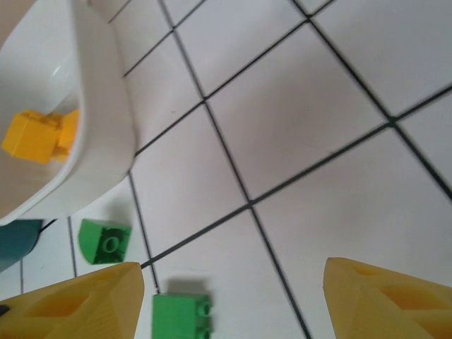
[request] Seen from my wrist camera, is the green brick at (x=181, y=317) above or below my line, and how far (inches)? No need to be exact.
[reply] 4 inches down
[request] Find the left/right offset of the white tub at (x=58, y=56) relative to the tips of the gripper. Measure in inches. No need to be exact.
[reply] 9 inches to the left
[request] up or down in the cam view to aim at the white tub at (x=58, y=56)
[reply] up
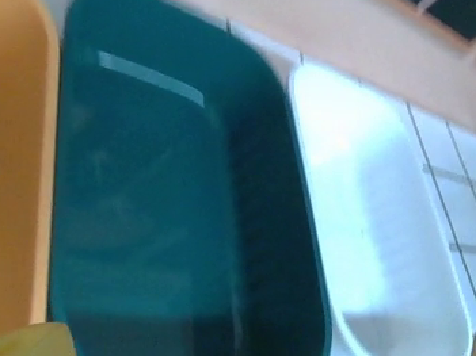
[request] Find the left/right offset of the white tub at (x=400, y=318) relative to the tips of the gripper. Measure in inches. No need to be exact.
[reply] 4 inches to the right
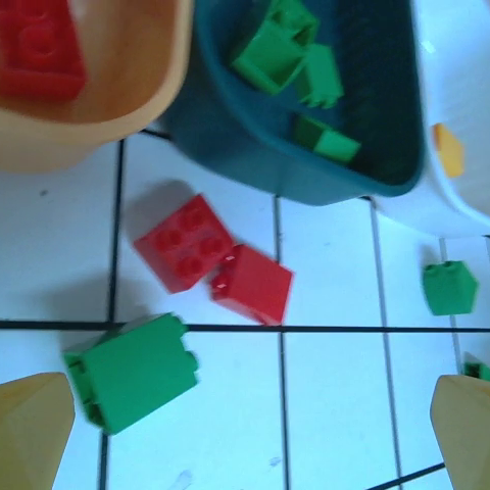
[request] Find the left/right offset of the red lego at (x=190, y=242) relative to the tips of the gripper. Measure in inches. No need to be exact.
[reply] 1 inch to the left
